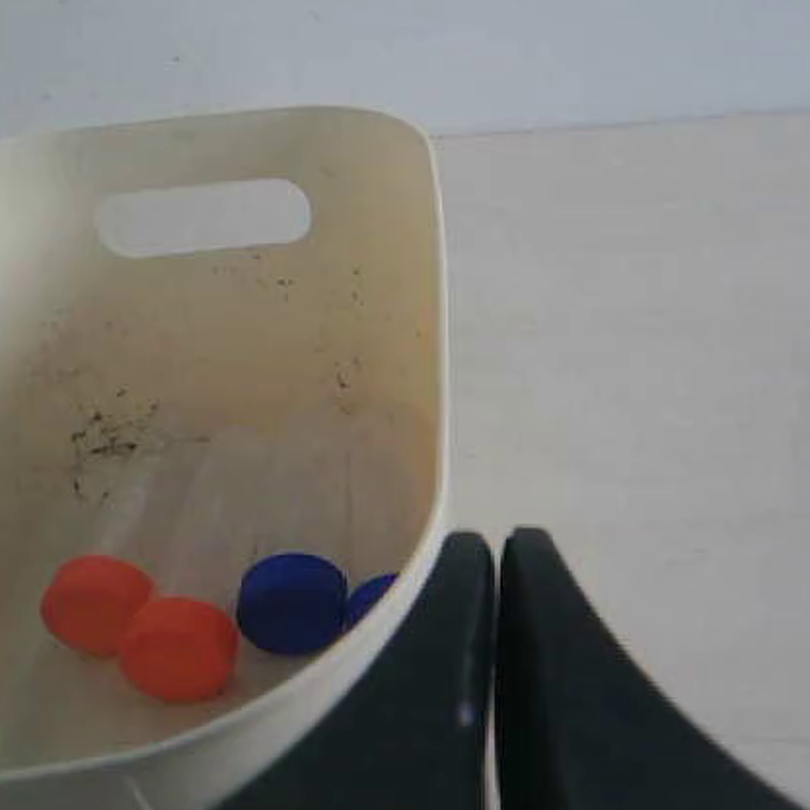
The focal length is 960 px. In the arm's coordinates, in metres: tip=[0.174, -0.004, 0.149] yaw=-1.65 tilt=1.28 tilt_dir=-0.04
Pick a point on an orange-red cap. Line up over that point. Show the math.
Orange-red cap: pixel (92, 596)
Going straight down, the gripper lands: below the image
Gap right in the image ≈ -0.144 m
Gap up in the image ≈ 0.121 m
Image right, in the arm's axes = (cos(yaw), sin(yaw)) = (cos(-1.65), sin(-1.65)) = (-0.079, -0.997)
Image up, in the arm's axes = (-sin(yaw), cos(yaw)) = (0.997, -0.079)
Move = gap right * image right + gap up * image up = -0.144 * (-0.079, -0.997) + 0.121 * (0.997, -0.079) = (0.132, 0.134) m
Target = tip + move = (0.174, -0.004) + (0.132, 0.134) = (0.306, 0.130) m
Length of the move = sqrt(0.132^2 + 0.134^2) = 0.188 m
Lined up already (within 0.02 m)? 0.188 >= 0.02, so no
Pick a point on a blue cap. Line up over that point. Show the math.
Blue cap: pixel (293, 596)
Going straight down, the gripper lands: below the image
Gap right in the image ≈ -0.078 m
Gap up in the image ≈ 0.115 m
Image right, in the arm's axes = (cos(yaw), sin(yaw)) = (cos(-1.65), sin(-1.65)) = (-0.079, -0.997)
Image up, in the arm's axes = (-sin(yaw), cos(yaw)) = (0.997, -0.079)
Move = gap right * image right + gap up * image up = -0.078 * (-0.079, -0.997) + 0.115 * (0.997, -0.079) = (0.121, 0.069) m
Target = tip + move = (0.174, -0.004) + (0.121, 0.069) = (0.295, 0.065) m
Length of the move = sqrt(0.121^2 + 0.069^2) = 0.139 m
Lined up already (within 0.02 m)? 0.139 >= 0.02, so no
